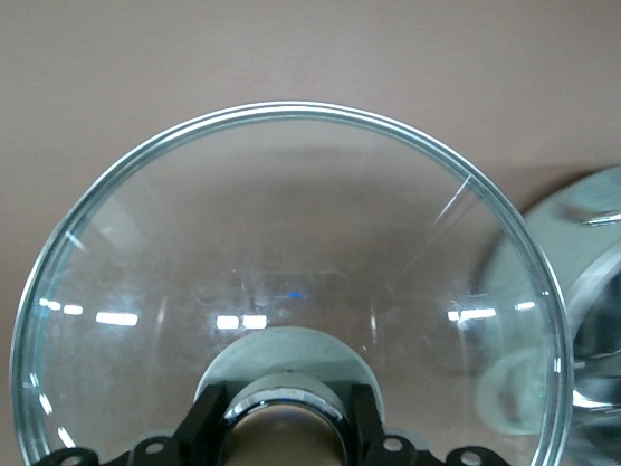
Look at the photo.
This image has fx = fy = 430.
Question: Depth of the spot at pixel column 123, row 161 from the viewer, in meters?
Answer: Somewhere near 0.18 m.

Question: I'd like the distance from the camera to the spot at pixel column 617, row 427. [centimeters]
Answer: Estimated at 35 cm.

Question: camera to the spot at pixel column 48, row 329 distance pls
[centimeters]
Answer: About 20 cm from the camera.

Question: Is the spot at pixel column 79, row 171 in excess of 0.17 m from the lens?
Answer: yes

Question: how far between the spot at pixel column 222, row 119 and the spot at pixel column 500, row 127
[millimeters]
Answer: Estimated: 287 mm.

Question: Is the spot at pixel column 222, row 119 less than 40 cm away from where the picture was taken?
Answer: yes

